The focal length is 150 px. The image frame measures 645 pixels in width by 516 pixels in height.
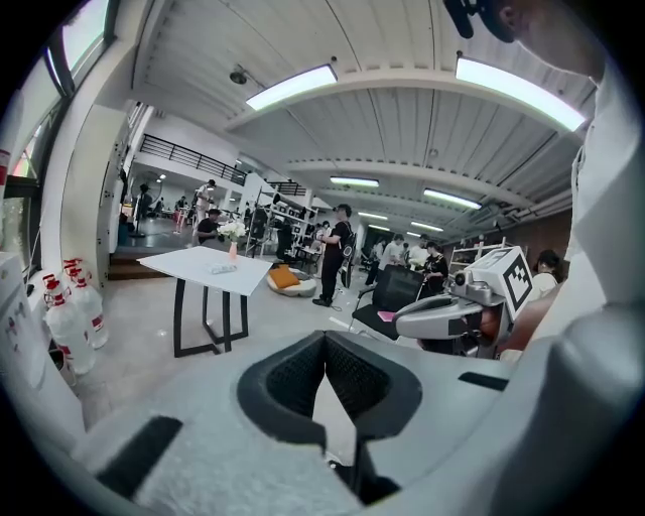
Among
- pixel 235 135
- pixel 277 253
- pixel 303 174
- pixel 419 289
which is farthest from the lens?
pixel 303 174

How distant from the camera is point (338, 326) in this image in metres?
1.98

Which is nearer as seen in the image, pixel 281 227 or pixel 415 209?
pixel 281 227

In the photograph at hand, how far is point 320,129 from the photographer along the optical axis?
2178 mm

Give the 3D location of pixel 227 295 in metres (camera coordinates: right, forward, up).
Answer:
(-0.569, 0.808, -0.234)

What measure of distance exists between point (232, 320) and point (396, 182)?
14.296ft

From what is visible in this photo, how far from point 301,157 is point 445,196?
3.37 meters

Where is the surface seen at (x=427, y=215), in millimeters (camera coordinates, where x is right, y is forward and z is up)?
(3669, 4594, 1455)

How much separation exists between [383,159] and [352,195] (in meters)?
2.24

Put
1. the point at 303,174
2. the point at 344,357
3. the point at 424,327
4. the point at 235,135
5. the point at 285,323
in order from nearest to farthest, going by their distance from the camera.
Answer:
the point at 344,357
the point at 424,327
the point at 285,323
the point at 235,135
the point at 303,174

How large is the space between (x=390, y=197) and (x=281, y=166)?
3447 millimetres

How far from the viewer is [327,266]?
2328 mm

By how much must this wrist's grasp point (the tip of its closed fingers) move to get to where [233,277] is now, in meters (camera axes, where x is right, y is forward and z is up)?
(-0.505, 0.664, -0.063)

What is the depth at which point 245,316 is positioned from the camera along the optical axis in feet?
4.06

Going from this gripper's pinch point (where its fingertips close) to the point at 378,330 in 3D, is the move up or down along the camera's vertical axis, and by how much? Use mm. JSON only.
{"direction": "down", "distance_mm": 616}

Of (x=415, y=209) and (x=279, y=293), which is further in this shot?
(x=415, y=209)

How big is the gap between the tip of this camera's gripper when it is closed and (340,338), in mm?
14

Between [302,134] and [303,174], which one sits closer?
[302,134]

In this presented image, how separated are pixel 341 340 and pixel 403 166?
3.49 meters

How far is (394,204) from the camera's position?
4.62 metres

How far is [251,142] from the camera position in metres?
2.75

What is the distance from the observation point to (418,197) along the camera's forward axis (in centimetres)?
385.2

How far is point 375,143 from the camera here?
2.22 m

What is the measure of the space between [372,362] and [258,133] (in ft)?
12.40

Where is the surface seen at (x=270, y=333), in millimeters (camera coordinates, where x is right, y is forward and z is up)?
(-555, 1480, -817)

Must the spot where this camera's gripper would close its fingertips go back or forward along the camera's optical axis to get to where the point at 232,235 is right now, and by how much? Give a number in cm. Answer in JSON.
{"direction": "forward", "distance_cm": 91.5}

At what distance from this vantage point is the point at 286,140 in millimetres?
2690
